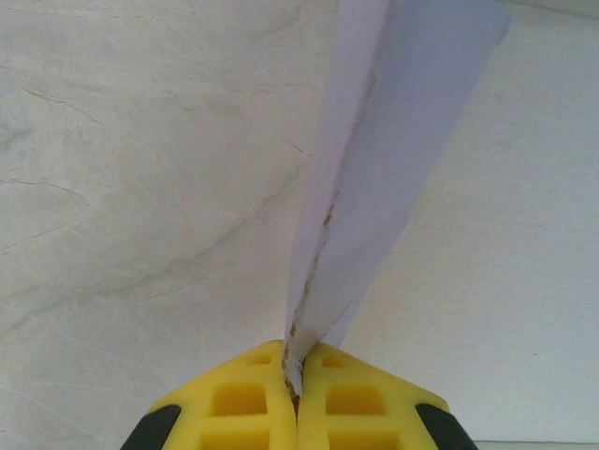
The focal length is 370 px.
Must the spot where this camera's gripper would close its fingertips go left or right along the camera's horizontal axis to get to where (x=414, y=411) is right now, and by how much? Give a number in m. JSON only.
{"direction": "right", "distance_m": 0.019}

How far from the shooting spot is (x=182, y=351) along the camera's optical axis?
0.244 m

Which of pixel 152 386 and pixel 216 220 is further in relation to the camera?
pixel 216 220

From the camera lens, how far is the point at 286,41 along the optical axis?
0.320 meters

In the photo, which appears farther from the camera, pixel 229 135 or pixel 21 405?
pixel 229 135

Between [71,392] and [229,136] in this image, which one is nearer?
[71,392]

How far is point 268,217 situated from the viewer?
281 millimetres

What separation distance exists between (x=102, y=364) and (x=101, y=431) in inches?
1.54

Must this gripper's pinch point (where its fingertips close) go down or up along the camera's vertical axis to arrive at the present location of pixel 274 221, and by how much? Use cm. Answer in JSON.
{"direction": "up", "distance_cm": 3.9}

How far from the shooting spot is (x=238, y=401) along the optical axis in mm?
73

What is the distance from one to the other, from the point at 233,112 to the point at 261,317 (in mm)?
160

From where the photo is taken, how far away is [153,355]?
23.8 centimetres

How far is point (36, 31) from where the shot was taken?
25.7 cm

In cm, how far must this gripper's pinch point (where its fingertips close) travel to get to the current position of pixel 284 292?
18.2

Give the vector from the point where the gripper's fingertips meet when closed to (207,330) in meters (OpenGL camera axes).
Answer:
(-0.060, -0.036, -0.158)

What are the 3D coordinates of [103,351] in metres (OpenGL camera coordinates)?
(-0.120, -0.079, -0.230)

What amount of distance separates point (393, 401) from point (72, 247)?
23.6 centimetres

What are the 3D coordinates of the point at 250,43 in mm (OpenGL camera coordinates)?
(-37, 154, -308)

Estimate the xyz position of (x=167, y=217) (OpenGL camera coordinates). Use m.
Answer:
(-0.089, 0.006, -0.258)

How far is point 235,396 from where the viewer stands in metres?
0.072

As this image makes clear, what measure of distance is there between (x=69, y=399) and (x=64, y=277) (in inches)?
2.92

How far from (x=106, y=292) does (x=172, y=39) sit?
0.198m

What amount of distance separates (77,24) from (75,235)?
6.19 inches

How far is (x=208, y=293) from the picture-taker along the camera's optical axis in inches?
10.09

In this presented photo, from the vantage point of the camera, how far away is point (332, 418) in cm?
6.1
